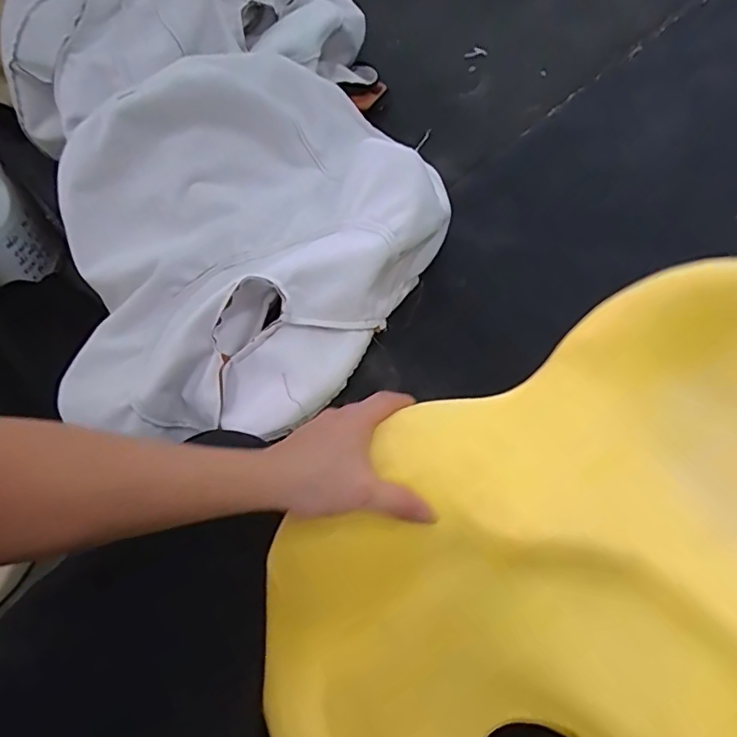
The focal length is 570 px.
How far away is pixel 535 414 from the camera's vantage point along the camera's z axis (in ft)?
1.693

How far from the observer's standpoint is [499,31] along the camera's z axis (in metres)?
1.111

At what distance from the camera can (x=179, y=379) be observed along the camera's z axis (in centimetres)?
72.0

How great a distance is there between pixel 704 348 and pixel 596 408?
0.342 feet

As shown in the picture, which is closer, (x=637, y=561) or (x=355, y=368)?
(x=637, y=561)

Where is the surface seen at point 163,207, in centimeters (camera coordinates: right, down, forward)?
(-28.7, -22.5, 79.8)

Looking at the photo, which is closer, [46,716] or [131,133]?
[46,716]

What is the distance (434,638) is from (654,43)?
1.157m

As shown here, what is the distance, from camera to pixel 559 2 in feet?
3.734

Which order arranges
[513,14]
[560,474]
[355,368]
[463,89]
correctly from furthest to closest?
[513,14]
[463,89]
[355,368]
[560,474]

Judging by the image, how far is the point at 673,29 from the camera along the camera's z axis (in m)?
1.118

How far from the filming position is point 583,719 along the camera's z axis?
1.479 feet

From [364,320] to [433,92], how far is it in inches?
22.38

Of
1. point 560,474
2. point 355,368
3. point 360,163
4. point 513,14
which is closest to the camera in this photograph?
point 560,474

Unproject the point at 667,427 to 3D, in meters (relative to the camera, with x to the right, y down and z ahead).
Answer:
(0.263, 0.052, 0.500)

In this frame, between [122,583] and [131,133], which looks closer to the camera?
[122,583]

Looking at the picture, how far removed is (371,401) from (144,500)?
198 mm

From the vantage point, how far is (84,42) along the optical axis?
0.824m

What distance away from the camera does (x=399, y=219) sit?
2.252 ft

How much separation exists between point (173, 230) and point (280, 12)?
1.297 ft

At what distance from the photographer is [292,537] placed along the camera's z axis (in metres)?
0.493

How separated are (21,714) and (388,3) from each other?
1.236 metres

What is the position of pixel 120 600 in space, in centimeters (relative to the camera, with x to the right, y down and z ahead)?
(-19.1, 17.8, 43.7)
